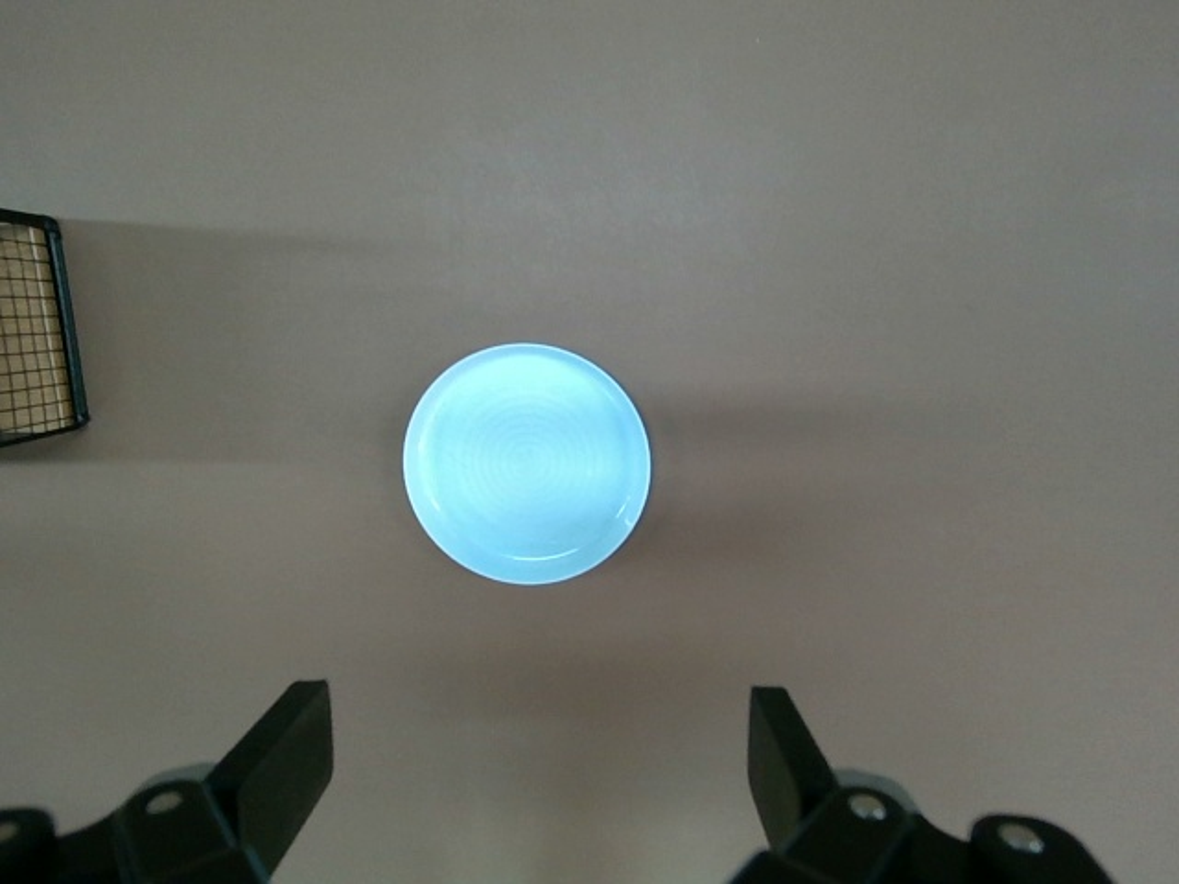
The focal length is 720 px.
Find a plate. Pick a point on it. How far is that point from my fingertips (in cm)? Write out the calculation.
Where the fingertips would meet: at (547, 704), depth: about 16.4 cm
Plate: at (525, 461), depth: about 54.7 cm
Forward = object depth - fingertip depth = 54.7 - 16.4 = 38.3 cm
Right of the fingertips: about -4.1 cm
Down from the fingertips: about -4.7 cm
Straight-line distance = sqrt(forward^2 + right^2 + down^2) = sqrt(38.3^2 + (-4.1)^2 + (-4.7)^2) = 38.8 cm
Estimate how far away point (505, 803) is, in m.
0.614
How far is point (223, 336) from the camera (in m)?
0.538
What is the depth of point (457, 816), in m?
0.618
